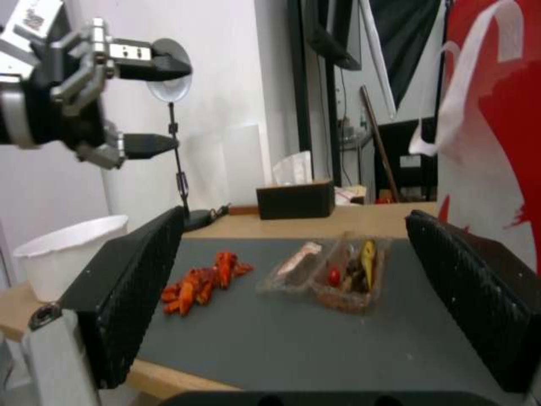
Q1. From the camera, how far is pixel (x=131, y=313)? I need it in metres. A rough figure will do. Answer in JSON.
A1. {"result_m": 0.08}

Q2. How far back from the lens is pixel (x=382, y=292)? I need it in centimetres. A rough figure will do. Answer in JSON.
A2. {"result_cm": 43}

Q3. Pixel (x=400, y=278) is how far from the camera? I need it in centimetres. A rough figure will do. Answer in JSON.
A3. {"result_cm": 46}

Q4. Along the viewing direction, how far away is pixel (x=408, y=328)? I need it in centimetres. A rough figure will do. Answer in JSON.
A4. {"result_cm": 35}

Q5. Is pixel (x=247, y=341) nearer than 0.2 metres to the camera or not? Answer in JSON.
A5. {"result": false}

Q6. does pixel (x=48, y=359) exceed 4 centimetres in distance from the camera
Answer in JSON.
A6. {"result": true}

